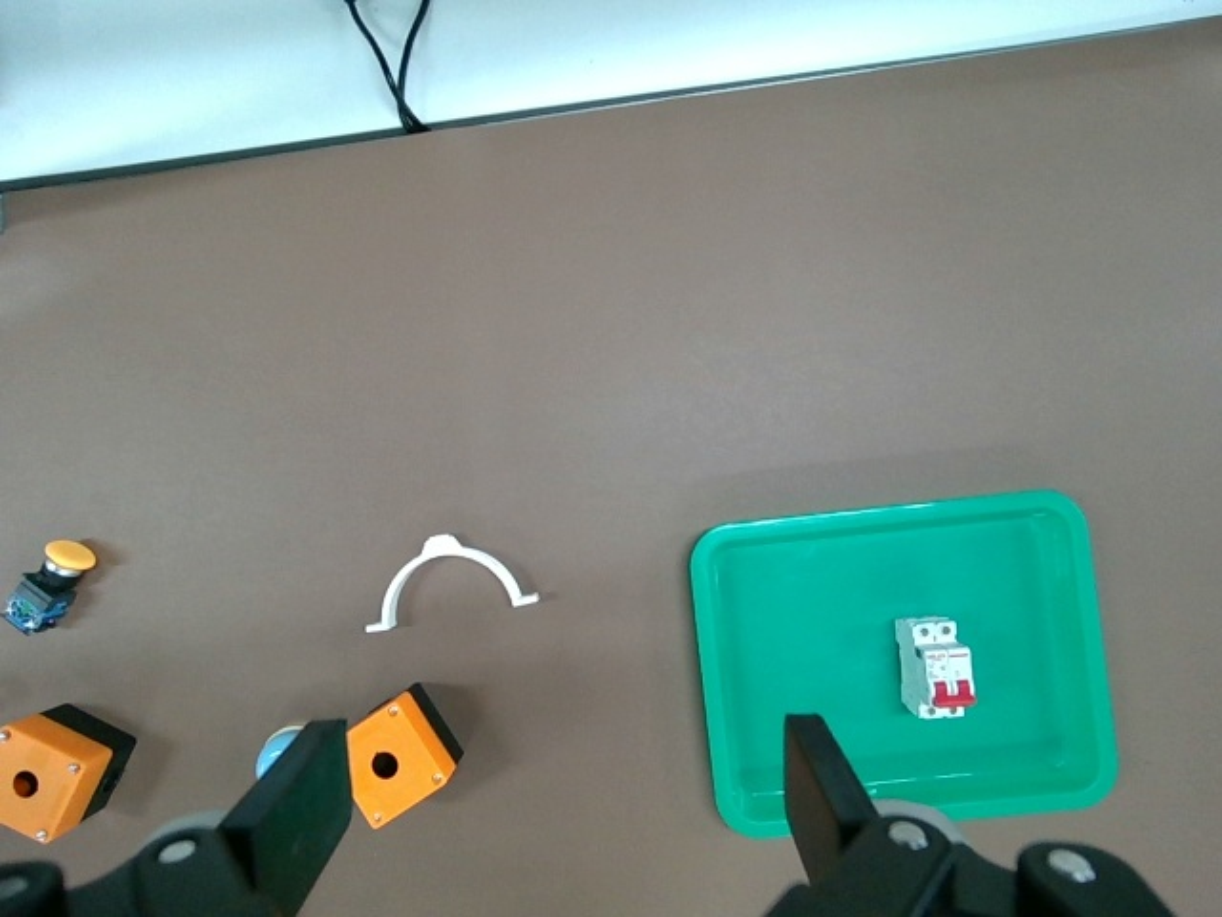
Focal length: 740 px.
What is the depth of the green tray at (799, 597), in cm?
61.2
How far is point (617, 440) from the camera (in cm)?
65.3
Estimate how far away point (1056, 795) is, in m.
0.604
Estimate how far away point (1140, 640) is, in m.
0.630
